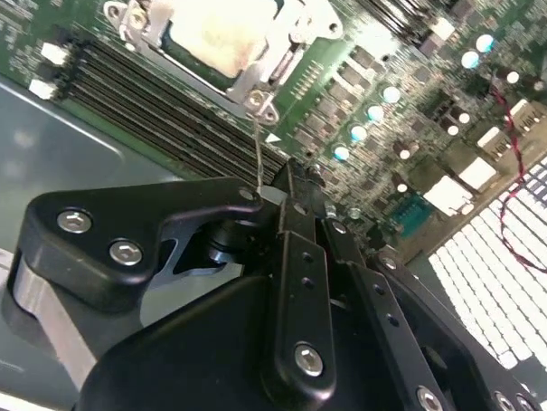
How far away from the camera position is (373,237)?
0.23 meters

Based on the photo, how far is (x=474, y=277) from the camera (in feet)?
0.58

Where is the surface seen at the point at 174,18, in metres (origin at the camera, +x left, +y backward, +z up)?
(0.047, -0.170, 0.090)

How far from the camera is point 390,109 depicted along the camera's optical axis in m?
0.20

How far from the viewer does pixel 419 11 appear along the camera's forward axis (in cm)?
17.1

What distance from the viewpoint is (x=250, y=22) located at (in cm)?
17.1

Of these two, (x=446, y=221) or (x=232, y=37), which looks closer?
(x=232, y=37)

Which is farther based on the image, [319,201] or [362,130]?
[362,130]

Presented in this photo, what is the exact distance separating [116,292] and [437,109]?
18.9 centimetres

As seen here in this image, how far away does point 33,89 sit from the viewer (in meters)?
0.18

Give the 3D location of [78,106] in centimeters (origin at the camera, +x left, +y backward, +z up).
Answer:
(10.9, -19.8, 5.5)

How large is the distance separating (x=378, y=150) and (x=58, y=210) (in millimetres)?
180

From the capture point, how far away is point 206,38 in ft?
0.57

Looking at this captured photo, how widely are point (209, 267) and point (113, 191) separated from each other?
3.6cm

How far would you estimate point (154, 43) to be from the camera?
17.7 centimetres

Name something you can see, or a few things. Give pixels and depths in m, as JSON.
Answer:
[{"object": "cpu cover", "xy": [274, 73], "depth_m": 0.185}, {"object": "thin lever rod", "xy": [258, 150], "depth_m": 0.209}]

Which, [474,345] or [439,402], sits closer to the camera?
[439,402]

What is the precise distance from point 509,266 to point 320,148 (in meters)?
0.11
